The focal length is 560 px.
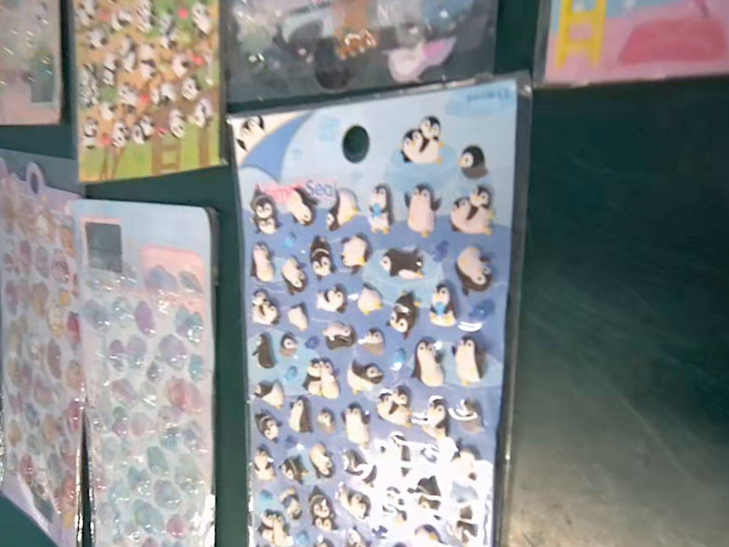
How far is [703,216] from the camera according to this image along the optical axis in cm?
12.6

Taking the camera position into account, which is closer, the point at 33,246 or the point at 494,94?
the point at 494,94

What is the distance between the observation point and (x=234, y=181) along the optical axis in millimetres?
198

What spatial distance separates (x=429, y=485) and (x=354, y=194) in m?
0.082

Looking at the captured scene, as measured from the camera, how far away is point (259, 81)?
0.624 feet

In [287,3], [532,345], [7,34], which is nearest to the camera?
[532,345]

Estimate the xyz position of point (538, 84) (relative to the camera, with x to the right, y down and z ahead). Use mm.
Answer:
(40, -40, 142)

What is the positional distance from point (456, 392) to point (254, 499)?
0.095 meters

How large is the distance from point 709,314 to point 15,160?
1.018ft

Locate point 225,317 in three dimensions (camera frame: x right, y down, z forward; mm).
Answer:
(-54, 16, 210)

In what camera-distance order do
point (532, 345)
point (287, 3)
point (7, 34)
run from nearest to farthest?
point (532, 345)
point (287, 3)
point (7, 34)

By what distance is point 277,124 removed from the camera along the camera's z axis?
0.186 metres

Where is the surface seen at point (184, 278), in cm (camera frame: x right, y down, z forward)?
(-7.2, 0.2, 21.7)

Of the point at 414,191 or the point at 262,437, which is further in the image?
the point at 262,437

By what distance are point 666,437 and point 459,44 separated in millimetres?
100

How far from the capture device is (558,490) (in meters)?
0.142

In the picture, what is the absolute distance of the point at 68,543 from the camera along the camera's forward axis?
0.938ft

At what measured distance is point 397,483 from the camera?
0.167 m

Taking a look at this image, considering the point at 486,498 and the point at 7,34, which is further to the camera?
the point at 7,34

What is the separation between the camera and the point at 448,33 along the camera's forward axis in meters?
0.154

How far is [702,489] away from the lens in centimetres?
12.6

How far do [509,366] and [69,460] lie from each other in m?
0.247

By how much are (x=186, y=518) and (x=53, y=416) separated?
11.7cm
